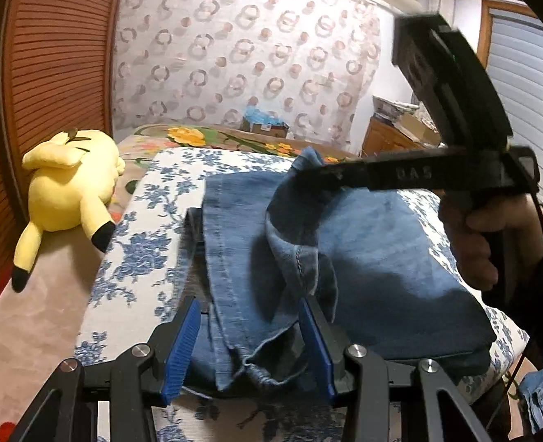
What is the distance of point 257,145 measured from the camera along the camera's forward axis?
1.310m

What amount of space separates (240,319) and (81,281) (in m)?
0.422

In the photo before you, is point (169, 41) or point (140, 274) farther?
point (169, 41)

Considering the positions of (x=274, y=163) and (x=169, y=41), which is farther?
(x=169, y=41)

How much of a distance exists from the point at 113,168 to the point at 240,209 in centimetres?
56.4

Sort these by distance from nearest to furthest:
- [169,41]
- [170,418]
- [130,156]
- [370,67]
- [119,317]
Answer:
[170,418] → [119,317] → [130,156] → [169,41] → [370,67]

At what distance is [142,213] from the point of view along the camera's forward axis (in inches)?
10.42

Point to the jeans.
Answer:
(379,261)

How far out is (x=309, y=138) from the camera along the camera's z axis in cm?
218.0

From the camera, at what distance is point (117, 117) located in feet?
5.687

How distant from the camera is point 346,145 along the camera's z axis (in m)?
2.266

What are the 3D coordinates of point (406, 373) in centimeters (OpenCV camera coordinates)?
(4.8, 5.0, 6.6)

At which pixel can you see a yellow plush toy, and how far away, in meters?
(71, 182), 0.396 meters

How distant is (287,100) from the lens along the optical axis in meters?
1.980

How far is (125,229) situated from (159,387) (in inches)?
8.47

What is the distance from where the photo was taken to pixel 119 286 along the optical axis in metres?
0.181

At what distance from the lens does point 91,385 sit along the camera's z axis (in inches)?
2.20

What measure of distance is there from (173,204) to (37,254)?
0.425 m

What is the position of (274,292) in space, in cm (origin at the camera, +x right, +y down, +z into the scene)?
(0.3, 5.1, 17.7)
